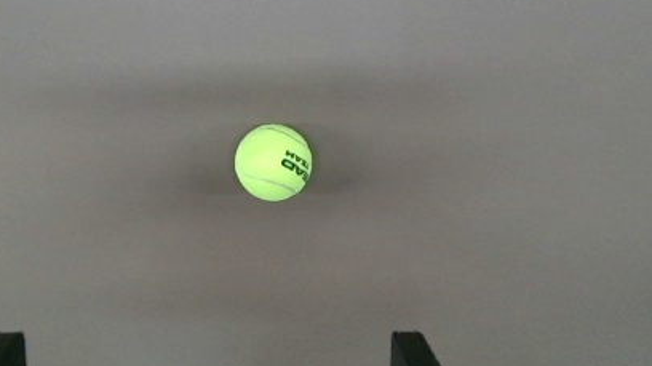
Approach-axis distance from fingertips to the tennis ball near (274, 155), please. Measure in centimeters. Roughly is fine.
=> 31 cm
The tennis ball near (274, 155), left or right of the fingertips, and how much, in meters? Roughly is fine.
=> 0.03 m right
